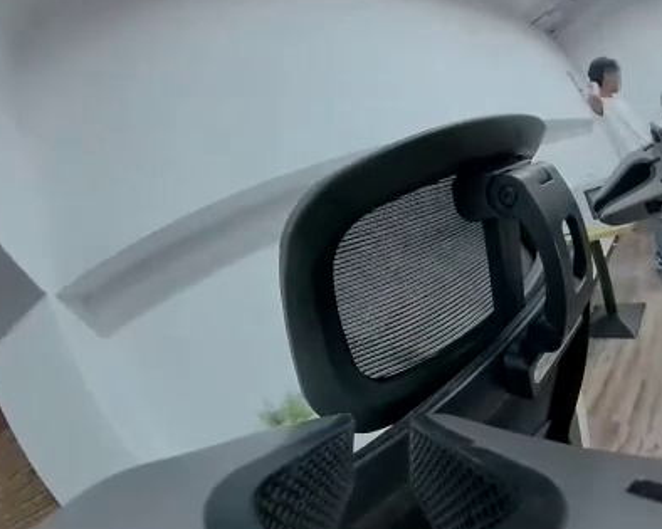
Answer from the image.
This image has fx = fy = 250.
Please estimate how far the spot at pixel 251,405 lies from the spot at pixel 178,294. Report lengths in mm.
approx. 458 mm
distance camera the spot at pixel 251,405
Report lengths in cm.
approx. 82.4 cm
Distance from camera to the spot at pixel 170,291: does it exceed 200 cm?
no
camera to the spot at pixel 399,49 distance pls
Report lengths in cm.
approx. 111.9 cm
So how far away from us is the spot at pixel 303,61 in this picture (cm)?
approx. 94.2 cm
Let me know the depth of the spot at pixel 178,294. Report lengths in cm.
approx. 84.1 cm
